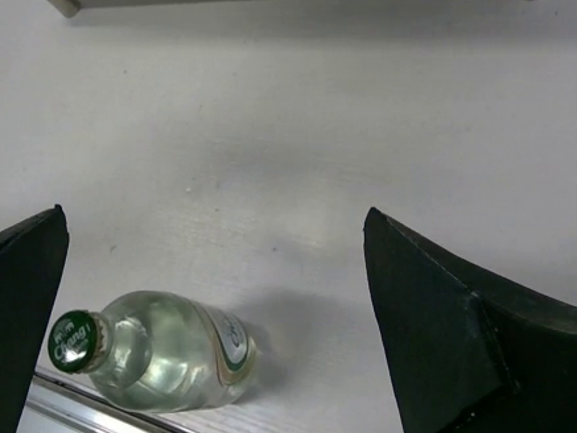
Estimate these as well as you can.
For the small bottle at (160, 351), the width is 5.9 centimeters.
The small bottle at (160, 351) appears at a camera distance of 25.7 centimeters.
